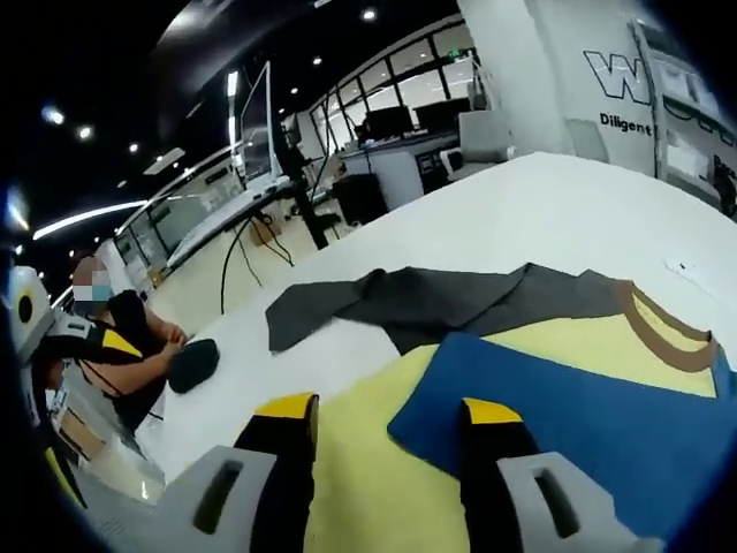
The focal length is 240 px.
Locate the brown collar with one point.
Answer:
[656,328]

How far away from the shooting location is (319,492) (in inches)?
4.24

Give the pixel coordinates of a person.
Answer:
[133,315]

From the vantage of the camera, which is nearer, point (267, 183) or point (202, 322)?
point (267, 183)

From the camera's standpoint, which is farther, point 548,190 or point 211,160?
point 211,160

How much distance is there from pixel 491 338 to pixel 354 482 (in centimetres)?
13.5

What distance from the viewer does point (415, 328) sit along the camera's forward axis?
0.195 meters

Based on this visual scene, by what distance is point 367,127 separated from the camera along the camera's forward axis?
2152mm

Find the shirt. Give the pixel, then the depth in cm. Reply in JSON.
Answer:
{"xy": [357, 484], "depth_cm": 11.0}

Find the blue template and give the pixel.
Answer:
[576, 421]

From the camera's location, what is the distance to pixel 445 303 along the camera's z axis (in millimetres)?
190

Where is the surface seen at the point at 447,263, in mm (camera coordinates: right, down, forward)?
(72, -29, 263)

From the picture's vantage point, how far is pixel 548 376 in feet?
0.397

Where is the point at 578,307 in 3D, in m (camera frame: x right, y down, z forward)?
(0.161, 0.015, 0.152)

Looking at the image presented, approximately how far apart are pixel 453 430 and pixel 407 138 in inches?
101.80

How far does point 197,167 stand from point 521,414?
260.48 inches

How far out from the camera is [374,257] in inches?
12.63

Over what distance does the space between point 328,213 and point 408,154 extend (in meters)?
1.676

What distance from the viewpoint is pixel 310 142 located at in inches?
202.21

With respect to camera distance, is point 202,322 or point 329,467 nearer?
point 329,467

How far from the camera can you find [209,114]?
286.5 centimetres
